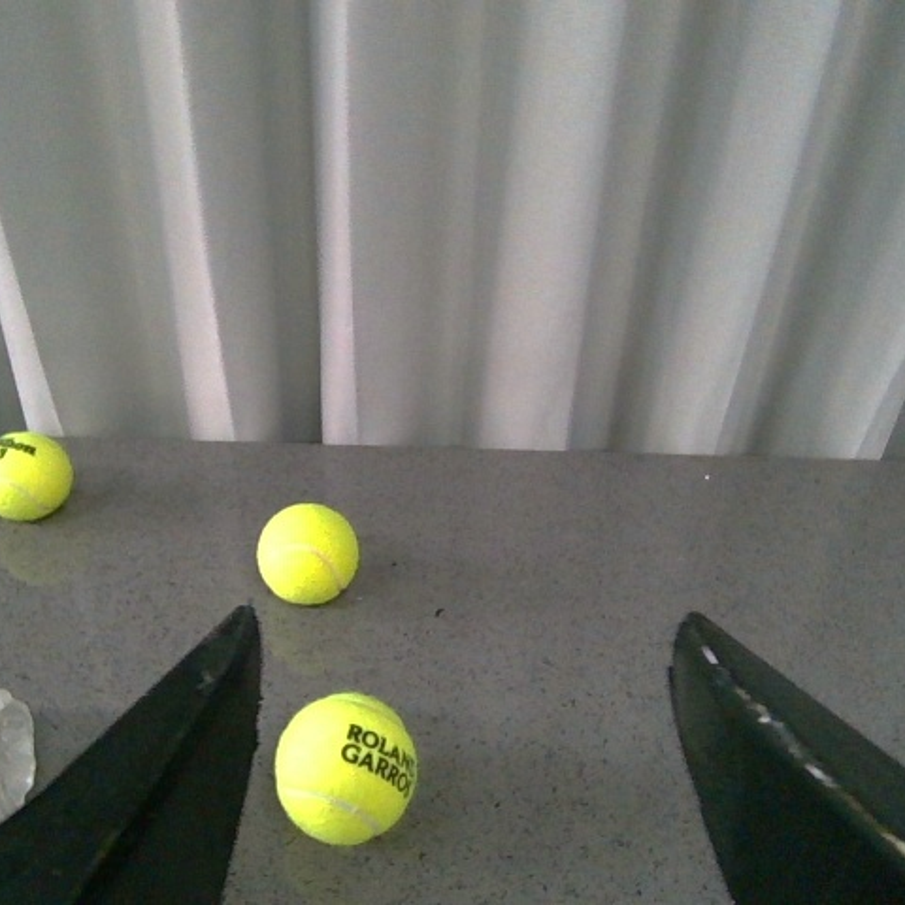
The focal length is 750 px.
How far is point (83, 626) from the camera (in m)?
0.49
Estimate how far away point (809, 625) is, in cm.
51.0
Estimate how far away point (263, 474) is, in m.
0.66
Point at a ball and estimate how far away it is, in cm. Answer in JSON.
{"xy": [344, 755], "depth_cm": 33.2}
